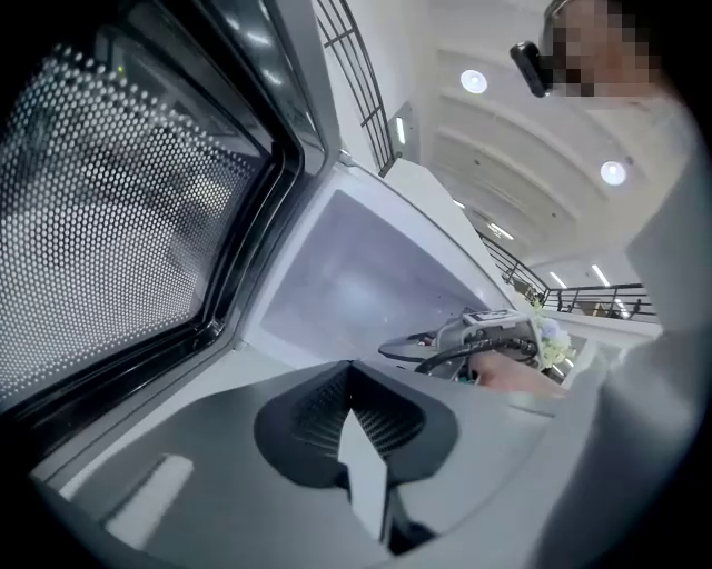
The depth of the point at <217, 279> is 107 mm.
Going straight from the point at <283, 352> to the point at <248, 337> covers 47 mm.
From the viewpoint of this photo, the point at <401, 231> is 161 mm away.
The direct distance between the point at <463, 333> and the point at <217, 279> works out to 224 mm.
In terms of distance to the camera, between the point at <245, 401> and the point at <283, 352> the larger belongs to the point at <283, 352>.
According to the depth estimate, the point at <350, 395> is 100 mm from the camera.
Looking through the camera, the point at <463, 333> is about 148 mm away.
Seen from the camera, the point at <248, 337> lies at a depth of 178 mm.
